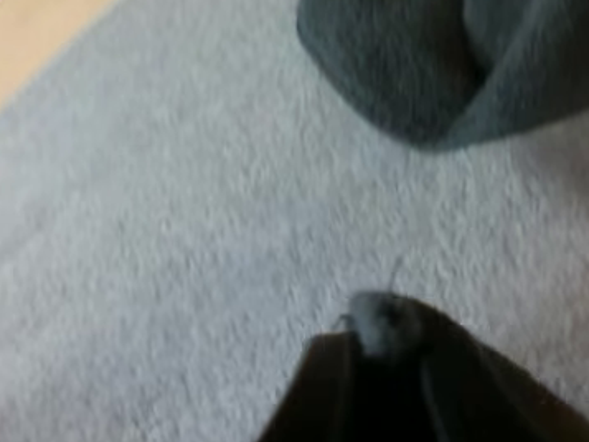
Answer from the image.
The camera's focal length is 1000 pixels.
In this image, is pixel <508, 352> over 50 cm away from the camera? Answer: Nope
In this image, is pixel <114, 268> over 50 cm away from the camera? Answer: Nope
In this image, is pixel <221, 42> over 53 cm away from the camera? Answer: Nope
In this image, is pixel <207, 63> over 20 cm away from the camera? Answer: Yep
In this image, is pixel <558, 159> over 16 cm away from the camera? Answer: Yep
